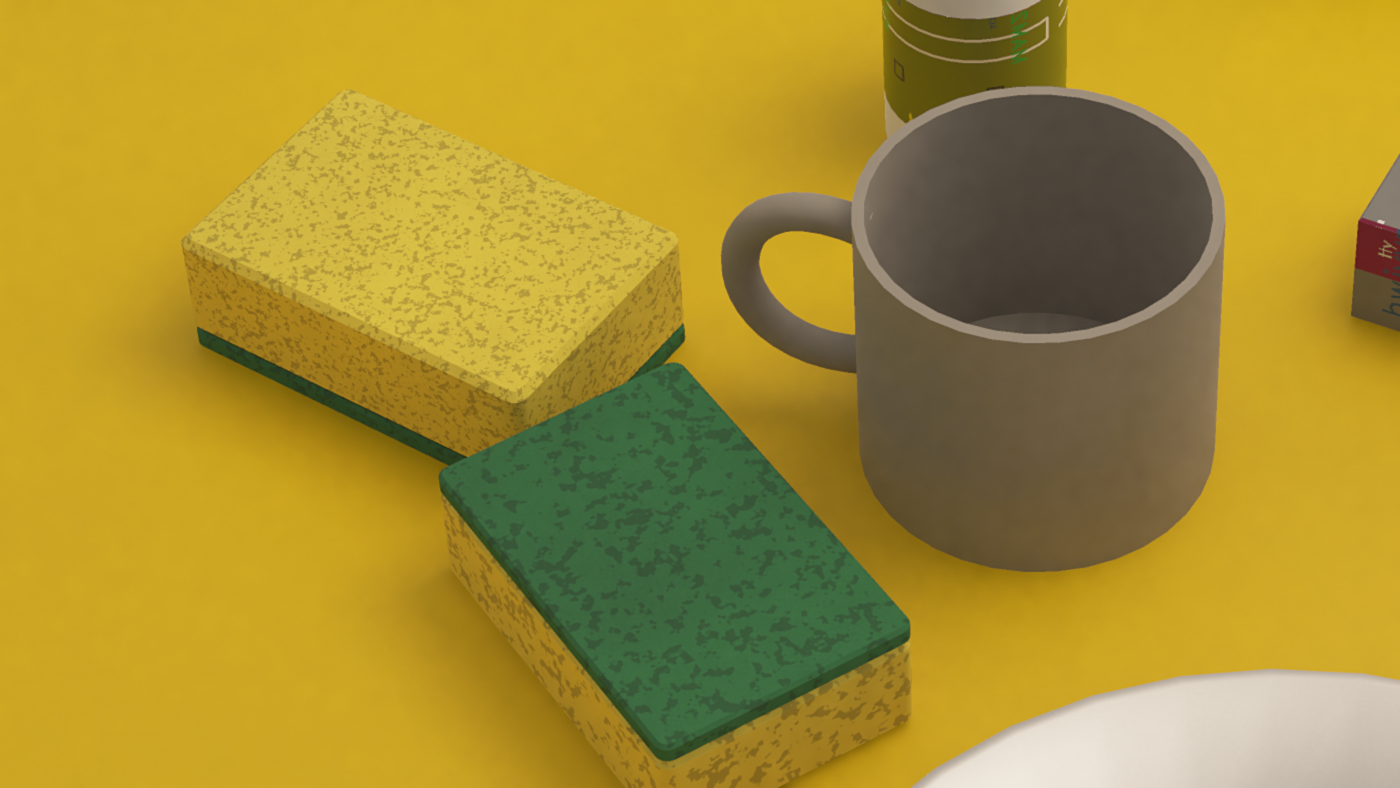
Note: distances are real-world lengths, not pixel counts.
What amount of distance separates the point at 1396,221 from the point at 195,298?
12.24 inches

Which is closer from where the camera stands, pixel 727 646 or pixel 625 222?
pixel 727 646

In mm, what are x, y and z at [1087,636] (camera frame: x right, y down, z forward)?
(95, 59, 1116)

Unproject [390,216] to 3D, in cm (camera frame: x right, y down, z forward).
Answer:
(-8.0, -4.6, 117.7)

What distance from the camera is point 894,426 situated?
1121mm

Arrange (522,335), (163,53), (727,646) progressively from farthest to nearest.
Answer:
(163,53) > (522,335) > (727,646)

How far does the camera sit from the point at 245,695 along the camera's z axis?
43.92 inches

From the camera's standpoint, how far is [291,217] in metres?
1.178

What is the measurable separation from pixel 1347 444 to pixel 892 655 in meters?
0.151

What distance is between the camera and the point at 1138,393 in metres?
1.094

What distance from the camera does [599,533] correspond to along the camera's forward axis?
43.28 inches

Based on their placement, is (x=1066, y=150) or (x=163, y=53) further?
(x=163, y=53)

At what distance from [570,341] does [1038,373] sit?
0.128 metres

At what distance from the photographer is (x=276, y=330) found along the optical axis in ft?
3.850

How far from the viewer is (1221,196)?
1106 mm

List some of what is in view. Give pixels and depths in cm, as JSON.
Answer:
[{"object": "sponge", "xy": [429, 282], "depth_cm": 115.9}]

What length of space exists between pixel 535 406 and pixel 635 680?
0.099 m

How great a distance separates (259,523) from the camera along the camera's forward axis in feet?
3.792
